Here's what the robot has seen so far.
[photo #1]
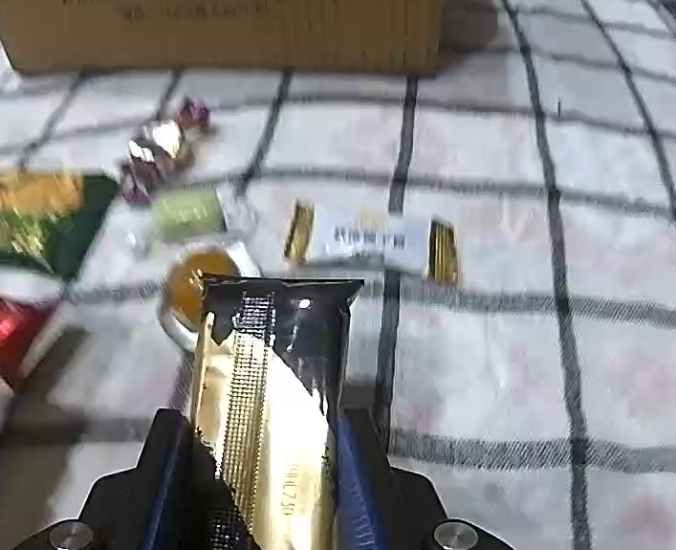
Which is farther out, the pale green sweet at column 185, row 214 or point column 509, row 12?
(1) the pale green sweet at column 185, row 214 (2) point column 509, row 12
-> (2) point column 509, row 12
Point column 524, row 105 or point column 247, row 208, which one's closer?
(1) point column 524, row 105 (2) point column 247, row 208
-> (2) point column 247, row 208
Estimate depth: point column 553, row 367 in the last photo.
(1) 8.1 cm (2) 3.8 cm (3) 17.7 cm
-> (3) 17.7 cm
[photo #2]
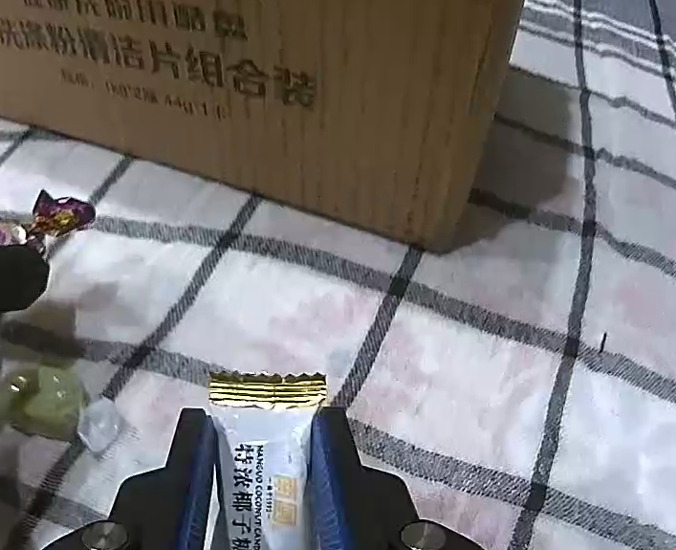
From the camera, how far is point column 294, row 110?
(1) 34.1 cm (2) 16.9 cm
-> (2) 16.9 cm
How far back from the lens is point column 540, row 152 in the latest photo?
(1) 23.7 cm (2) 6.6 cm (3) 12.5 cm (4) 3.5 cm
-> (1) 23.7 cm
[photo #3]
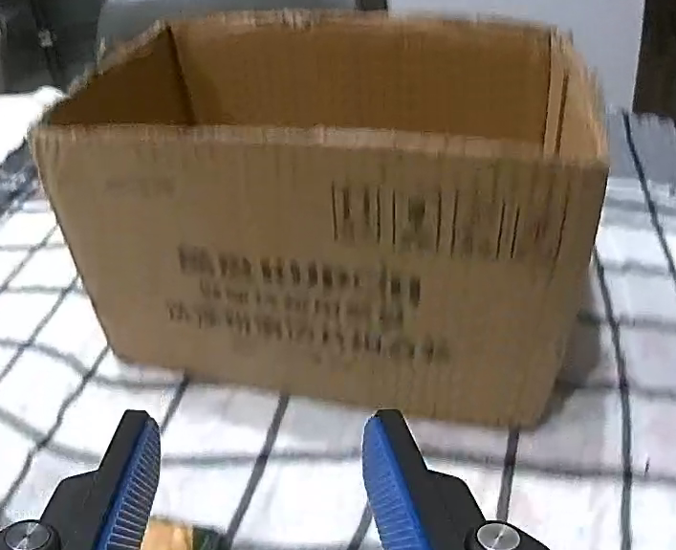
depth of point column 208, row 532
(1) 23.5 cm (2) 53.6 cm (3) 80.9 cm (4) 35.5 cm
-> (1) 23.5 cm
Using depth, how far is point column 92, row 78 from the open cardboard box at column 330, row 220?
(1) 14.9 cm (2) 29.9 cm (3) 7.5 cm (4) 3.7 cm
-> (1) 14.9 cm
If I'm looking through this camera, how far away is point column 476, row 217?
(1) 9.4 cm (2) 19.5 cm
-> (2) 19.5 cm
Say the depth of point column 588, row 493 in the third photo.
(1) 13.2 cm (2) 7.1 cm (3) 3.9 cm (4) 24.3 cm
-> (4) 24.3 cm
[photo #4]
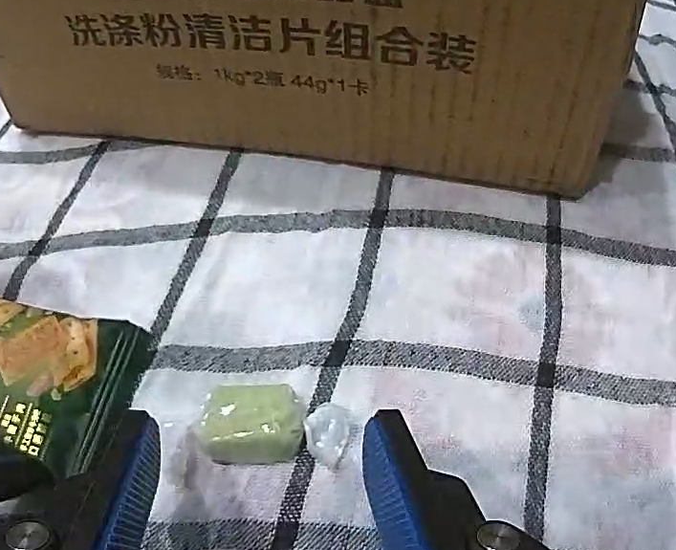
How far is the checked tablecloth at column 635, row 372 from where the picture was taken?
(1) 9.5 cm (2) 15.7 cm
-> (2) 15.7 cm
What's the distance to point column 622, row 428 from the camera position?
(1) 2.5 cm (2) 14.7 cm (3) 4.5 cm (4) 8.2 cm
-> (2) 14.7 cm
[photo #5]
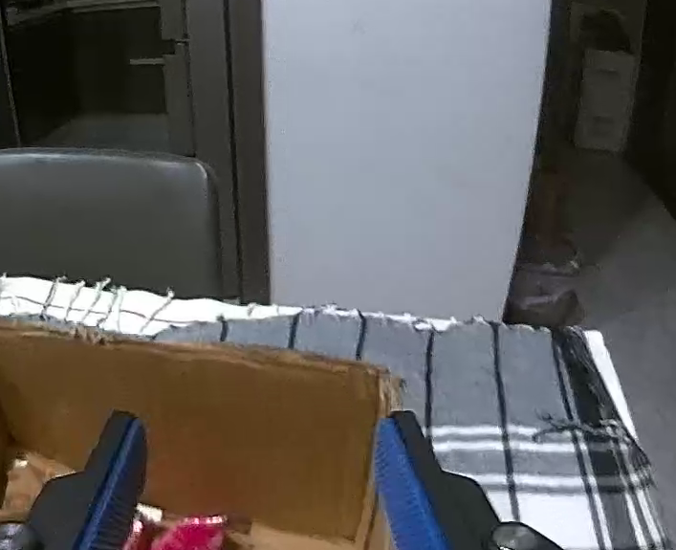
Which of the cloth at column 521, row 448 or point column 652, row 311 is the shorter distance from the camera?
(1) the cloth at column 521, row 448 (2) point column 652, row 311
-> (1) the cloth at column 521, row 448
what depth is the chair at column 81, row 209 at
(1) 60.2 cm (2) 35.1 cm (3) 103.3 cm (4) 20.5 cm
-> (1) 60.2 cm
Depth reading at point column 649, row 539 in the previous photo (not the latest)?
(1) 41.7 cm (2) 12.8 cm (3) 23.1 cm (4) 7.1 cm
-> (2) 12.8 cm
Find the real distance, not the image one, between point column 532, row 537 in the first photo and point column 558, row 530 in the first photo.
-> 0.8 cm.
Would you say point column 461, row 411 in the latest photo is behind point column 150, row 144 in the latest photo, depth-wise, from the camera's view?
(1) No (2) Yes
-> (1) No
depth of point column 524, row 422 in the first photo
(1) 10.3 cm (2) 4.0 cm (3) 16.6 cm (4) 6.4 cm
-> (3) 16.6 cm
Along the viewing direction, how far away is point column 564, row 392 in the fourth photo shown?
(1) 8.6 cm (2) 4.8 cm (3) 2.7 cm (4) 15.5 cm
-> (4) 15.5 cm
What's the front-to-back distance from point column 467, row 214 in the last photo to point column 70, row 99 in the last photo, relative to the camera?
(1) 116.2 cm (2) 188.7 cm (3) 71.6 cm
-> (2) 188.7 cm
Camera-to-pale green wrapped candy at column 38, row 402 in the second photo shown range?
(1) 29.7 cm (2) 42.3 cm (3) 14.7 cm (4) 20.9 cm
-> (3) 14.7 cm
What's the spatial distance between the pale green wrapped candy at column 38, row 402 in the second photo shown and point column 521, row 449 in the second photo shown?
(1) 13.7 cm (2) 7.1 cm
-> (1) 13.7 cm
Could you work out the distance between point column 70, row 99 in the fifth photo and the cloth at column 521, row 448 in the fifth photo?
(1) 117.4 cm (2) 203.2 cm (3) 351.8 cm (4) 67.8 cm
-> (3) 351.8 cm
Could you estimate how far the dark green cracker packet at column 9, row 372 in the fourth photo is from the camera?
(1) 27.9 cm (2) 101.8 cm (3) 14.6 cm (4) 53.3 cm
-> (3) 14.6 cm
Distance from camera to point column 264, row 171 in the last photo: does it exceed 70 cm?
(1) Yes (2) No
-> (1) Yes
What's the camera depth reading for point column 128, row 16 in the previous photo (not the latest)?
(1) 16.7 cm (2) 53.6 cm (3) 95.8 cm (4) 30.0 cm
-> (1) 16.7 cm
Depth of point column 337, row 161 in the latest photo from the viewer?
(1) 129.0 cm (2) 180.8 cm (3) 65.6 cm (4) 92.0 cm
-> (1) 129.0 cm
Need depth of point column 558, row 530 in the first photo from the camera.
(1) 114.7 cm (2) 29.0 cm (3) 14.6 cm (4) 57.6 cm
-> (3) 14.6 cm
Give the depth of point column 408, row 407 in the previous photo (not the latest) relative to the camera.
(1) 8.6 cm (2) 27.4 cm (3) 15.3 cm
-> (3) 15.3 cm
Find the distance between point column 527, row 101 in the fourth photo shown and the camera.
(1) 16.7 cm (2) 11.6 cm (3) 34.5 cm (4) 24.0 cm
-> (1) 16.7 cm
